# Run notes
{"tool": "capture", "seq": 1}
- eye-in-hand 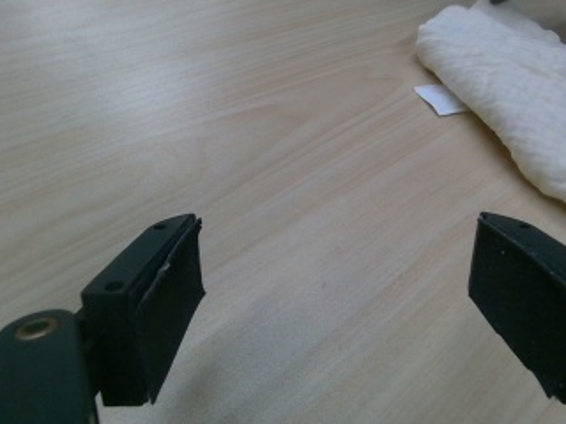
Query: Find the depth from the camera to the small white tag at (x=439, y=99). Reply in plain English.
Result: Depth: 23.1 cm.
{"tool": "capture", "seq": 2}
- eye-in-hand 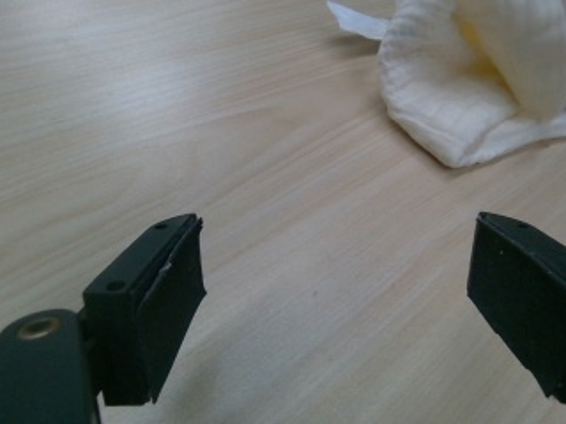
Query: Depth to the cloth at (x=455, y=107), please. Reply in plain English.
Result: Maybe 20.8 cm.
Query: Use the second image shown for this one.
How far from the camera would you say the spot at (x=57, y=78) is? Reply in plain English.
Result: Looks like 20.4 cm.
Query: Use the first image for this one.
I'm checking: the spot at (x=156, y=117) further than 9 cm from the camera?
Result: Yes
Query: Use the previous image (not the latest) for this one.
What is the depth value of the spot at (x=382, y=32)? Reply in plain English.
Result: I'd say 27.6 cm.
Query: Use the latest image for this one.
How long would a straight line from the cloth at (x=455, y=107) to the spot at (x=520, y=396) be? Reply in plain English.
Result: About 14.6 cm apart.
